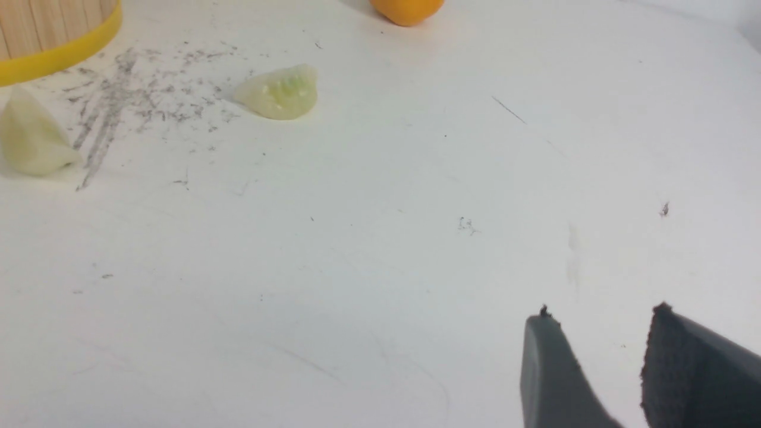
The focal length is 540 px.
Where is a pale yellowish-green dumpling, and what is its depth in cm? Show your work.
Location: (278, 93)
Edge pixels: (243, 104), (316, 87)
Span in the image = √((316 - 243)² + (104 - 87)²) = 75 px
Actual span ≈ 4.9 cm
Depth = focal length × actual span / span in the image = 540 × 4.9 / 75 = 35.3 cm
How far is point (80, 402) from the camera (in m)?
0.201
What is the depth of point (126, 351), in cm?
21.9
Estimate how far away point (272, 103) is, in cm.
34.8
